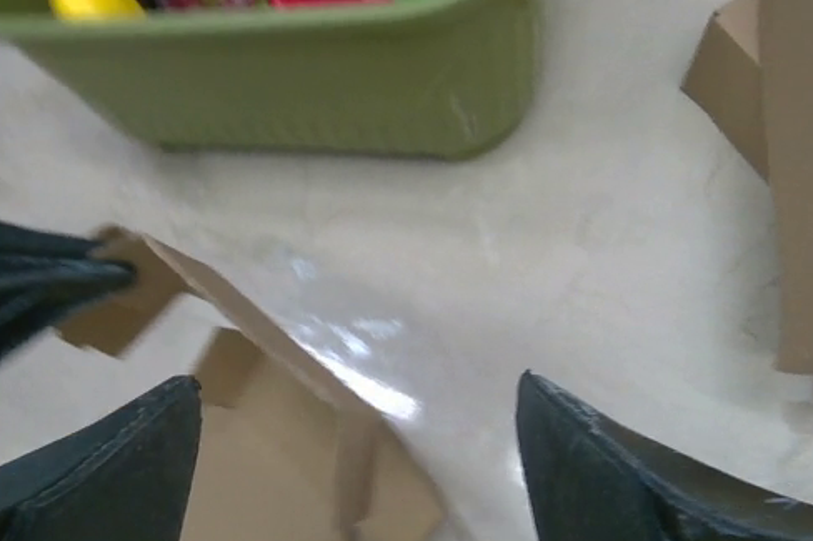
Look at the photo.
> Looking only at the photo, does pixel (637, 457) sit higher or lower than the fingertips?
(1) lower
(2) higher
1
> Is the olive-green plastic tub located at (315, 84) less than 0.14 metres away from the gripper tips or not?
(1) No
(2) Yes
1
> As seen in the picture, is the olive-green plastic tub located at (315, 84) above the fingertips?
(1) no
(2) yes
2
